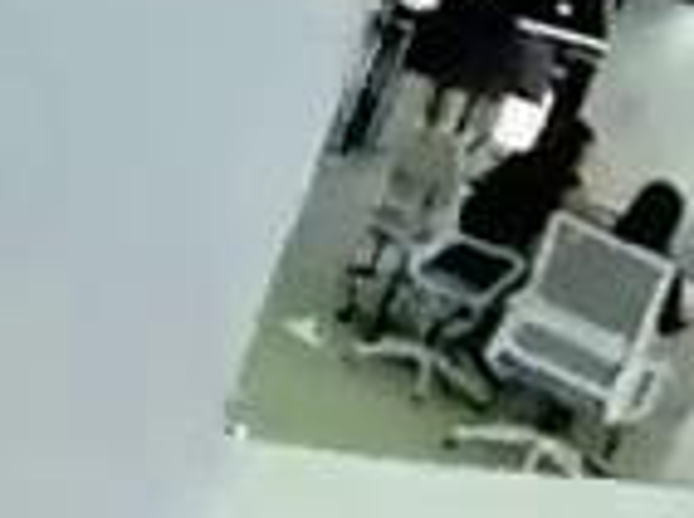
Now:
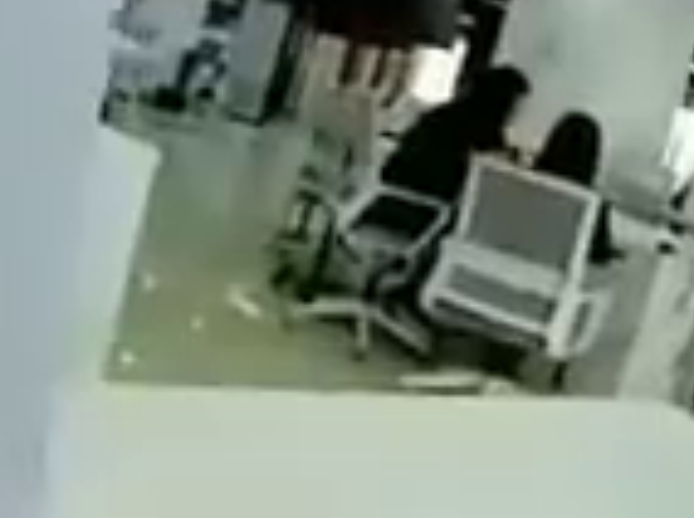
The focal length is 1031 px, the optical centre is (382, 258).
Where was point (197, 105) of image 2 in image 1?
hidden
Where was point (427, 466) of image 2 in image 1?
out of view
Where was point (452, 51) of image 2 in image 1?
[538, 102]
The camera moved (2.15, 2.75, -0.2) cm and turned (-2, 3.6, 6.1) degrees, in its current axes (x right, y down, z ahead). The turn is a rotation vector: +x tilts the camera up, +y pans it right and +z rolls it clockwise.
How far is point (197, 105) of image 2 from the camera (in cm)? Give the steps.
Match in image 1: hidden, so can't triangulate
Estimated depth ≈ 546.7 cm
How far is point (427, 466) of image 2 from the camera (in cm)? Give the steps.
Match in image 1: out of view, so can't triangulate
Estimated depth ≈ 79.4 cm
